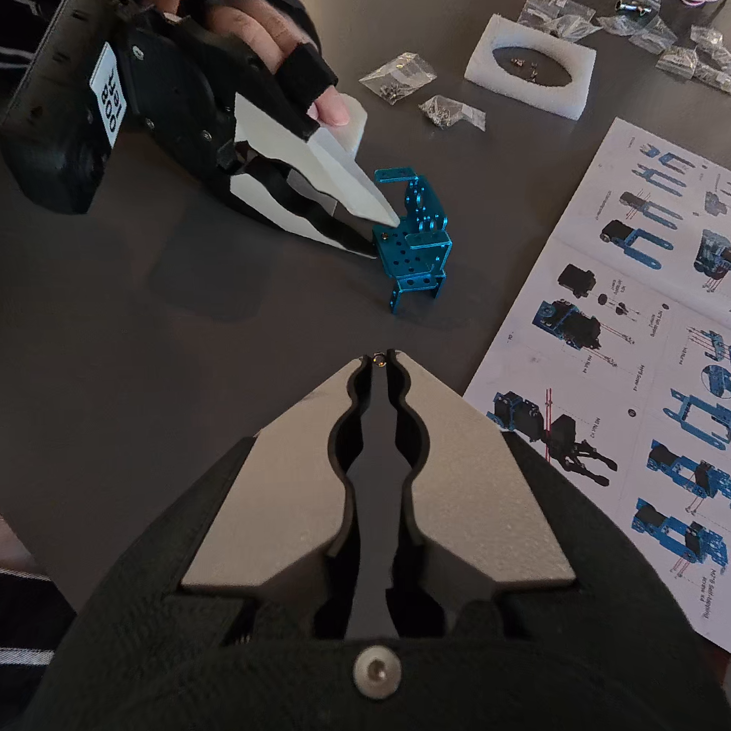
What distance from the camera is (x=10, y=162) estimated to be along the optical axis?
187 millimetres

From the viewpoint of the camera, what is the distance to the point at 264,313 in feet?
0.806

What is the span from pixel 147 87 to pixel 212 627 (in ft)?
0.889

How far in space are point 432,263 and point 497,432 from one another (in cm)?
15.9

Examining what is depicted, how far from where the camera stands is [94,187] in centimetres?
22.3

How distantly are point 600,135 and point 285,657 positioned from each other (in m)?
0.477

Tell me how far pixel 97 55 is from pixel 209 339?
0.458 ft

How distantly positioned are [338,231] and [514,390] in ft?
0.484

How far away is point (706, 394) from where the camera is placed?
24.7cm

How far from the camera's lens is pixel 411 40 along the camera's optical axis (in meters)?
0.424

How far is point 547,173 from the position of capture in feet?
1.128

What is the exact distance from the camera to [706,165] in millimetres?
379

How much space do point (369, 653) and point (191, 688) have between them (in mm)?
22

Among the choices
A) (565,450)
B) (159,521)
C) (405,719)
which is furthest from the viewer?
(565,450)

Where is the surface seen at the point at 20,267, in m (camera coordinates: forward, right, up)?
(0.244, -0.195, 0.054)

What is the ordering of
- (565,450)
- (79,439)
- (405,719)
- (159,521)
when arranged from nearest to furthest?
(405,719)
(159,521)
(79,439)
(565,450)

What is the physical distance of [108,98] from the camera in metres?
0.223

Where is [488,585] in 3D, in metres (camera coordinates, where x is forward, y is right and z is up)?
(0.061, 0.020, -0.035)

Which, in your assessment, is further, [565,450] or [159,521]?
[565,450]

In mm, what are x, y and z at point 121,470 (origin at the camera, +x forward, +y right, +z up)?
(193, -115, -51)

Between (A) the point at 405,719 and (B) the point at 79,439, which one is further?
(B) the point at 79,439

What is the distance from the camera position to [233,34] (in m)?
0.208
